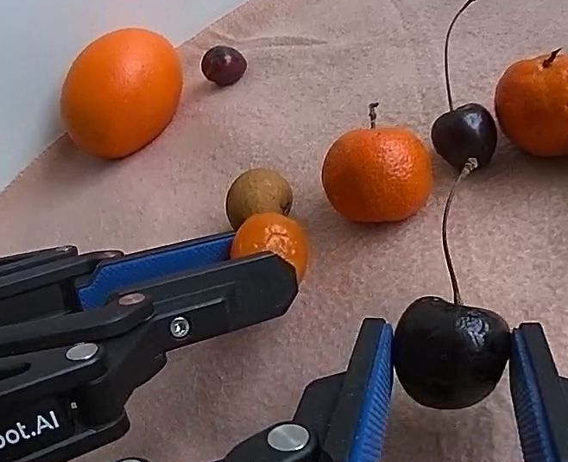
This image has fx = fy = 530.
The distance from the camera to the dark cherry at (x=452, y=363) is 11cm.
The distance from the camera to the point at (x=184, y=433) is 16cm.
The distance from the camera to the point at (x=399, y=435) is 13cm.
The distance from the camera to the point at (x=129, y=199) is 25cm.
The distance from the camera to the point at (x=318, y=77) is 26cm.
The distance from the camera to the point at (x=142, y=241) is 23cm.
